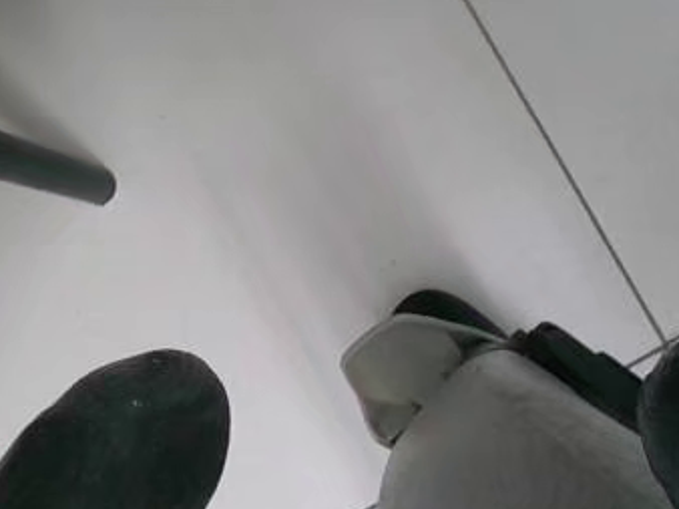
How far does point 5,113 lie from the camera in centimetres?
65.2

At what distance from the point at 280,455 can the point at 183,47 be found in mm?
317

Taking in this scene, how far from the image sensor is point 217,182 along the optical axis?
630 millimetres

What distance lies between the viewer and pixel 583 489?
0.125 meters

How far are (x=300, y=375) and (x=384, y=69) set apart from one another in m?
0.235

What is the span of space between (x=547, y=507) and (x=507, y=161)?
498 mm

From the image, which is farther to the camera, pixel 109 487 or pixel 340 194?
pixel 340 194

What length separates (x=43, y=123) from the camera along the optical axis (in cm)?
64.8

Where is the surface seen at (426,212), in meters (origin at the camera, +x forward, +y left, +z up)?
(0.610, -0.064, 0.030)

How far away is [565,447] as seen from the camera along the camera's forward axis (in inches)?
5.59

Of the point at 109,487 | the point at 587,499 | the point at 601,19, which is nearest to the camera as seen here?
the point at 109,487

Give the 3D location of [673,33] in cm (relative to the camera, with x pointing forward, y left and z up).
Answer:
(59.7, -24.0, 15.8)

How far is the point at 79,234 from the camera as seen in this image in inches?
25.14

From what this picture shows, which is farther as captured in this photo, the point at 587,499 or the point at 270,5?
the point at 270,5

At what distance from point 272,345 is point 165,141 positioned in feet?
0.571

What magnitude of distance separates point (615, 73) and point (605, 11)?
45 mm

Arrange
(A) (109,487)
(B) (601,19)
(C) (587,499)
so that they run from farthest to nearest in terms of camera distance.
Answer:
(B) (601,19) > (C) (587,499) > (A) (109,487)

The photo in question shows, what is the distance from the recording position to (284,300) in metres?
0.619

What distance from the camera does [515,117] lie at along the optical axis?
0.608 metres

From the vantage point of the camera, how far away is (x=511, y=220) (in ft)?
1.978

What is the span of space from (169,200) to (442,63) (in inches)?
8.98

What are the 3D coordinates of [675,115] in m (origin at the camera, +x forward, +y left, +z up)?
(0.595, -0.243, 0.099)
